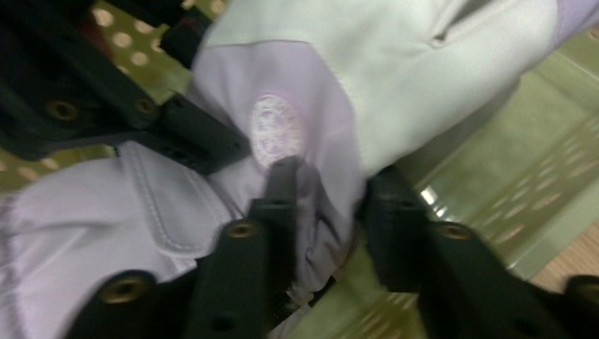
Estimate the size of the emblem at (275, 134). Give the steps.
True size ≈ 2.0 cm
Endpoints: (260, 98), (284, 156)
Size in the image = √((284 − 260)² + (156 − 98)²) = 63 px
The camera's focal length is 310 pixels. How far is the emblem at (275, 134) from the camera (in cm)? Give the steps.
Depth = focal length × true size ÷ size in the image = 310 × 2.0 ÷ 63 = 9.8 cm
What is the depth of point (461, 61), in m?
0.084
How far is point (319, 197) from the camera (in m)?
0.089
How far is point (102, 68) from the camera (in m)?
0.081
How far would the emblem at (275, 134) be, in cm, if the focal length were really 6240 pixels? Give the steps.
Depth = focal length × true size ÷ size in the image = 6240 × 2.0 ÷ 63 = 198.1 cm
